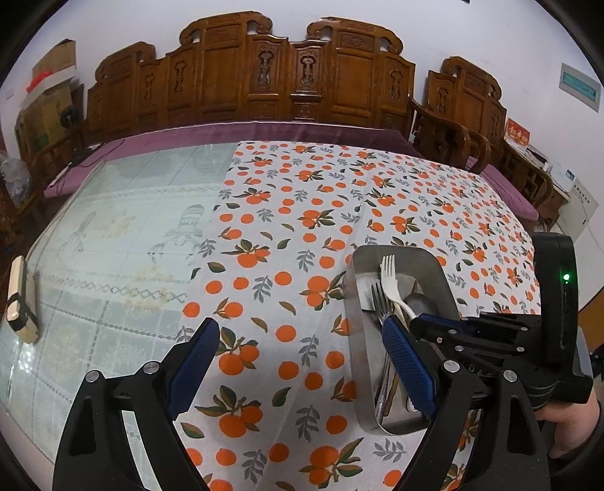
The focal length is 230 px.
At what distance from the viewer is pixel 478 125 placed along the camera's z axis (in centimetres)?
100.2

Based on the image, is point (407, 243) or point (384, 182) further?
point (384, 182)

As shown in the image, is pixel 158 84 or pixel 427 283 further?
pixel 158 84

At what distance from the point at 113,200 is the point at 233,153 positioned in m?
0.323

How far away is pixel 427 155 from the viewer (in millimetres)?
883

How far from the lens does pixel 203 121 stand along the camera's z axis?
3.397ft

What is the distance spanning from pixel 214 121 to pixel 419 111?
3.540ft

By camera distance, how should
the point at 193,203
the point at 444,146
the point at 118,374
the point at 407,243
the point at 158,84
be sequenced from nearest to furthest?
1. the point at 118,374
2. the point at 407,243
3. the point at 193,203
4. the point at 444,146
5. the point at 158,84

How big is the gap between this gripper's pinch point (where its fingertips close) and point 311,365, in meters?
0.122

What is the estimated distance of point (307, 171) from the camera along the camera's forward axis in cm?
47.6

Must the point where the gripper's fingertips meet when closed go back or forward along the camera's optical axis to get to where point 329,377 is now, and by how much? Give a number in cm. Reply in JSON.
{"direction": "forward", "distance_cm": 8.6}

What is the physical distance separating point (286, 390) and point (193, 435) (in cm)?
11.0

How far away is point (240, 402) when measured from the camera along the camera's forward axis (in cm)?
19.1

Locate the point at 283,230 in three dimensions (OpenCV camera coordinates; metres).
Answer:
(-0.028, -0.040, 0.350)

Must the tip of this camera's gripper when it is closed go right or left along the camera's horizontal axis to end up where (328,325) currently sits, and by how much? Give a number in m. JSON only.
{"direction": "right", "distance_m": 0.031}

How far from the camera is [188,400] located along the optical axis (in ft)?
0.232

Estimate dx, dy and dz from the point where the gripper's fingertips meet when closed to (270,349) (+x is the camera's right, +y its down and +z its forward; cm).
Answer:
(-3.3, 6.4, 10.2)

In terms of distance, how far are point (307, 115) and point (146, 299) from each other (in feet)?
3.783

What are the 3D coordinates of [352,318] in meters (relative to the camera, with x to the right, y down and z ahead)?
(0.054, 0.066, 0.238)

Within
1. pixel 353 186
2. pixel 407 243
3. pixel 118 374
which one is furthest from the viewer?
pixel 353 186

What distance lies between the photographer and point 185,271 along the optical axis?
0.293 meters

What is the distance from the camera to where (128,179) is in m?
0.450

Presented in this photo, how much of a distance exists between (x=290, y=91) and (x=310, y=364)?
1227mm

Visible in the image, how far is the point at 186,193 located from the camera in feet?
1.345

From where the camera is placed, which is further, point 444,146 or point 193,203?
point 444,146

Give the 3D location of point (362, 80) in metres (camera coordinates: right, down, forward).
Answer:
(0.325, -0.937, 0.937)

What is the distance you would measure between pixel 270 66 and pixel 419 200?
41.42 inches
